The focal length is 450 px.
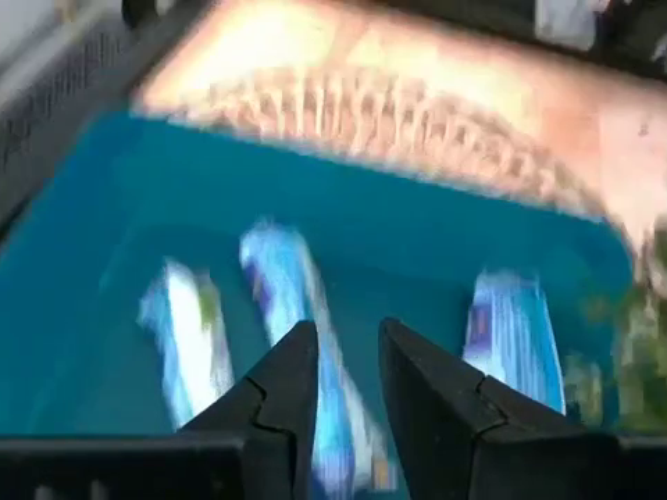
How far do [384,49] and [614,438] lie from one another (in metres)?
0.41

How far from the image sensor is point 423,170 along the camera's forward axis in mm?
327

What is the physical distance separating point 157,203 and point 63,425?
0.12 meters

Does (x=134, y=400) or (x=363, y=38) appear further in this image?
(x=363, y=38)

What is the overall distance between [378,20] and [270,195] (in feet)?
0.90

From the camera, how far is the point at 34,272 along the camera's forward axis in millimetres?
183

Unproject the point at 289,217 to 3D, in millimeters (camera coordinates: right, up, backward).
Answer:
(-25, 18, -250)

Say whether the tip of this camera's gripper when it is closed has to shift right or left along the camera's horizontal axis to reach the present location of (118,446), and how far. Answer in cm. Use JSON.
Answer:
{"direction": "left", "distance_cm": 1.9}

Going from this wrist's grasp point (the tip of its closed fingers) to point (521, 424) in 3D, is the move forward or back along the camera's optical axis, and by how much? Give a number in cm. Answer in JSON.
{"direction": "back", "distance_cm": 4.9}

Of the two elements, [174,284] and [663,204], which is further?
[663,204]

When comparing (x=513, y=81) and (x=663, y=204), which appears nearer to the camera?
(x=663, y=204)

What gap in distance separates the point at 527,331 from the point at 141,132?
0.702 feet

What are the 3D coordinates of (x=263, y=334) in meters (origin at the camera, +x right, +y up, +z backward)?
(-0.037, -0.044, -0.235)

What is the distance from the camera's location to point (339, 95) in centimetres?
35.6

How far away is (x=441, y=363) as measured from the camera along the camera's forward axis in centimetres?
8.2

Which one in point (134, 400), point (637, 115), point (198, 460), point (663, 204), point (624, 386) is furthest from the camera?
point (637, 115)

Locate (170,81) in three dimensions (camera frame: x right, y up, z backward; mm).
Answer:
(-127, 131, -340)

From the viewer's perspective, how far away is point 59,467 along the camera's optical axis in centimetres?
3.4

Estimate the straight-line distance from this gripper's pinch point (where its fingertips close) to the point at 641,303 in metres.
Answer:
0.10

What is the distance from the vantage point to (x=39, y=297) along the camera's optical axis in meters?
0.19

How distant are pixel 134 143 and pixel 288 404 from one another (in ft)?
0.65

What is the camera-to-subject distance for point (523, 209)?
22.2cm

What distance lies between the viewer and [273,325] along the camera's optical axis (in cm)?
22.1

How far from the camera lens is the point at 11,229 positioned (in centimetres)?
24.6

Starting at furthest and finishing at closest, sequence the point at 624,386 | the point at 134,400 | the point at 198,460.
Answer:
the point at 134,400 > the point at 624,386 > the point at 198,460

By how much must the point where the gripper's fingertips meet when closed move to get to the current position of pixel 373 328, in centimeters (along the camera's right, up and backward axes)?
(1.9, -2.2, -13.7)

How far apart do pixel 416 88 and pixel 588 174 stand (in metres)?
0.15
